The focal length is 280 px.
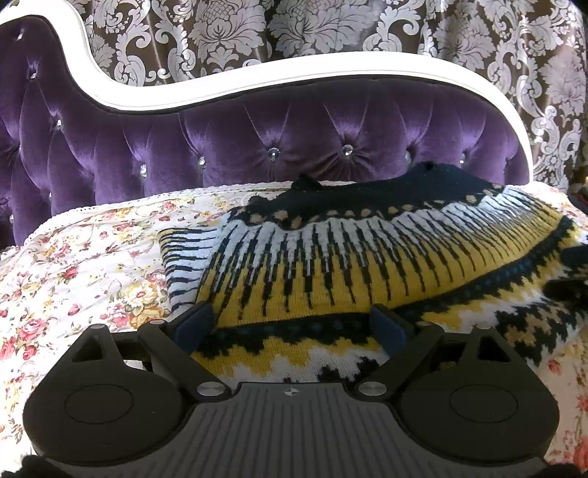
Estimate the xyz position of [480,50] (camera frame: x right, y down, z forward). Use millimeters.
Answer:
(321, -329, 287)

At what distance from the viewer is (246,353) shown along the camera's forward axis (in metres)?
0.123

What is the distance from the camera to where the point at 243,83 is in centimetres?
32.2

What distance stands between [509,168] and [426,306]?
1.275 feet

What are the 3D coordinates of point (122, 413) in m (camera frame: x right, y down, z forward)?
(-0.038, 0.038, 0.045)

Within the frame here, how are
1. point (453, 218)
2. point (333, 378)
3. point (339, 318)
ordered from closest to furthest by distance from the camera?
point (333, 378) < point (339, 318) < point (453, 218)

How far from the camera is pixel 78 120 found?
0.972 feet

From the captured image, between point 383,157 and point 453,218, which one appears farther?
point 383,157

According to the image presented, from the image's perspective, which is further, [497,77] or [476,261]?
[497,77]

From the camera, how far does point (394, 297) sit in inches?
5.90

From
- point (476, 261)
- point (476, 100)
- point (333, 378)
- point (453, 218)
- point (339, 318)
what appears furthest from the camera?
point (476, 100)

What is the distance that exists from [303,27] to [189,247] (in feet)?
1.129

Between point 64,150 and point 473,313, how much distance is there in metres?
0.521

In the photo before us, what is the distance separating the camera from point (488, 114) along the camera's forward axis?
0.308 metres

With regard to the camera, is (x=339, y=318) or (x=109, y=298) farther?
(x=109, y=298)

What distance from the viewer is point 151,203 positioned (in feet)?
1.026

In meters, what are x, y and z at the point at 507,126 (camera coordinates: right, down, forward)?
(0.363, -0.198, 0.318)

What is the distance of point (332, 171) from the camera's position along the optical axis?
0.336 meters

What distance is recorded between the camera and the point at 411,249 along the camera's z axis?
177 millimetres

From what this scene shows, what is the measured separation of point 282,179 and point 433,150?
8.38 inches

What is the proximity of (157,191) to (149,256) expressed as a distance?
16.9cm

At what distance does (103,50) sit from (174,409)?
509 mm

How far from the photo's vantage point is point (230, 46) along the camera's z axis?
0.311 meters
